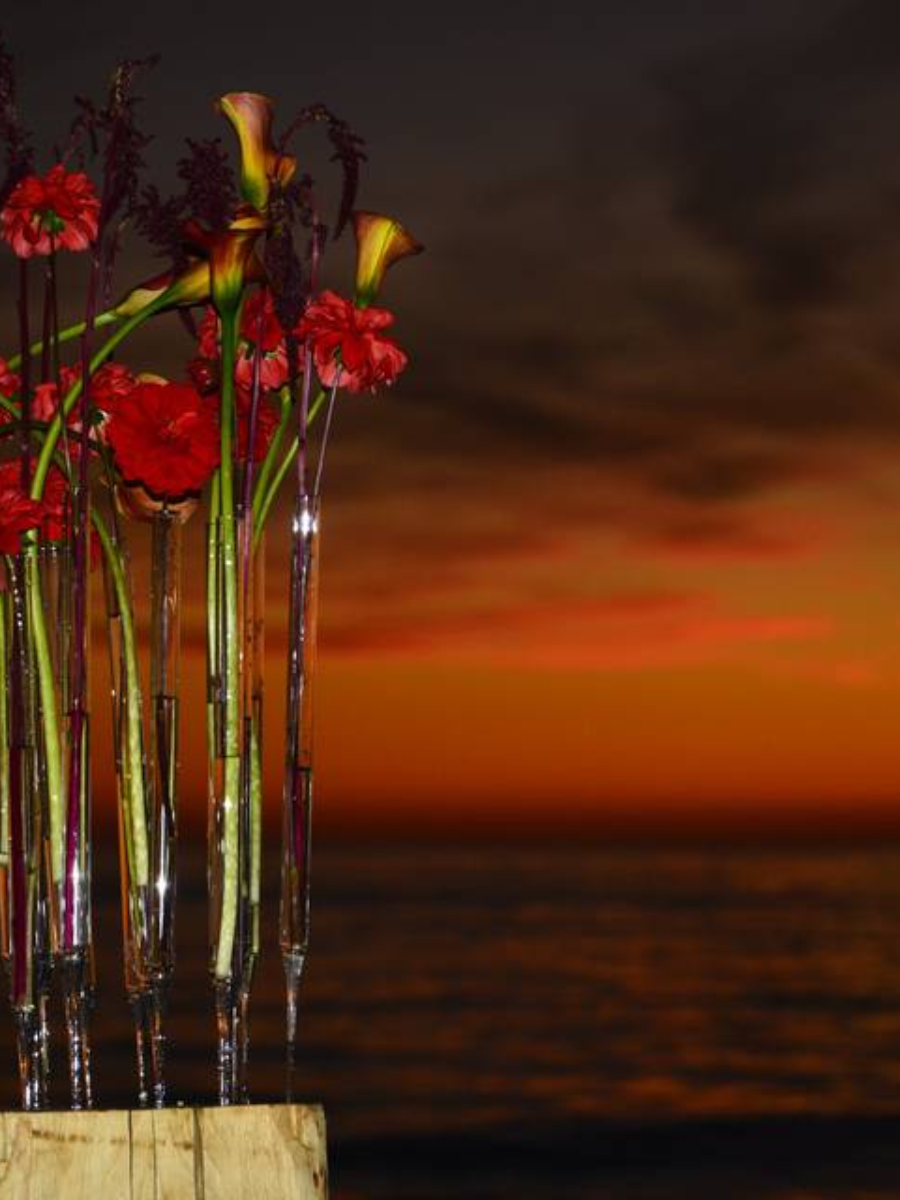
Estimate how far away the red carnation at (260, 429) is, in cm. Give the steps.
Edge pixels: (261, 396), (259, 465)
True span: about 8.4 cm
Span in pixels = sqrt((261 - 259)^2 + (465 - 396)^2) = 69 px
Focal length: about 2440 px
Distance = focal length * true span / span in pixels = 2440 * 8.4 / 69 = 297.0 cm
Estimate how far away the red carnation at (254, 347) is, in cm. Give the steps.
Edge pixels: (261, 289), (261, 390)
True span: about 12.4 cm
Span in pixels = 390 - 289 = 101 px
Distance = focal length * true span / span in pixels = 2440 * 12.4 / 101 = 299.6 cm
